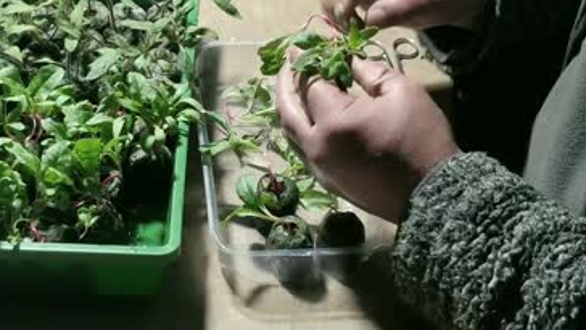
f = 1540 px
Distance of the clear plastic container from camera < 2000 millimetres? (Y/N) Y.
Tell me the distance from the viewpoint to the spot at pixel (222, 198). ~1248 millimetres.
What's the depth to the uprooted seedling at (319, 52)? ~1171 millimetres.
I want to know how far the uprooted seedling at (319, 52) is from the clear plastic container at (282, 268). ~168 millimetres.
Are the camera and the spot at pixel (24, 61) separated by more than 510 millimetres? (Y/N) Y.
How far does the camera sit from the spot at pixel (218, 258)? ~1204 millimetres.
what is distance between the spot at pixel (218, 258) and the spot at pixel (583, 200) ~287 millimetres.
